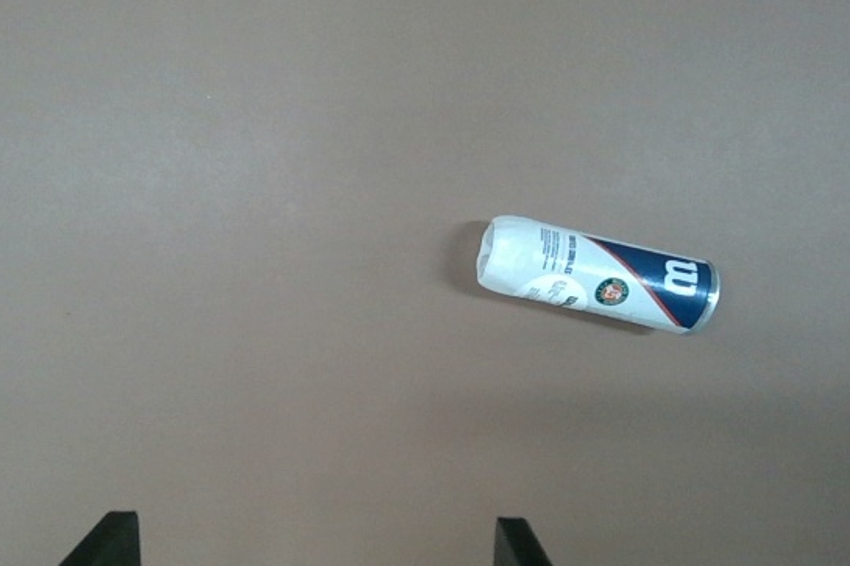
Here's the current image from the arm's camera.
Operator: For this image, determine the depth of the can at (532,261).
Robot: 55.4 cm
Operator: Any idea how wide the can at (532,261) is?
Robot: 7.0 cm
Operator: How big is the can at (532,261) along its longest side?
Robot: 22.3 cm
